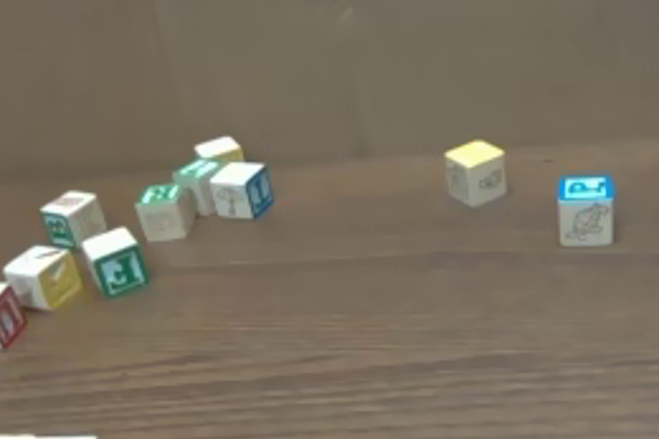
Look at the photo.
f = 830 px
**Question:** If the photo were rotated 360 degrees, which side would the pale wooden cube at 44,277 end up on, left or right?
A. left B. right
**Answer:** A. left

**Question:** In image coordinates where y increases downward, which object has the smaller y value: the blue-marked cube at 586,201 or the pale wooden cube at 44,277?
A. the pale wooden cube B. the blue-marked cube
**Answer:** B. the blue-marked cube

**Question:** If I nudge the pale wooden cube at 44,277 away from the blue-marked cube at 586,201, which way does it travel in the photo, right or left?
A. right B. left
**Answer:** B. left

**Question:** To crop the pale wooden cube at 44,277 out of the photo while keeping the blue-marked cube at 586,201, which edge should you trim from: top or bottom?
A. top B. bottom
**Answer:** B. bottom

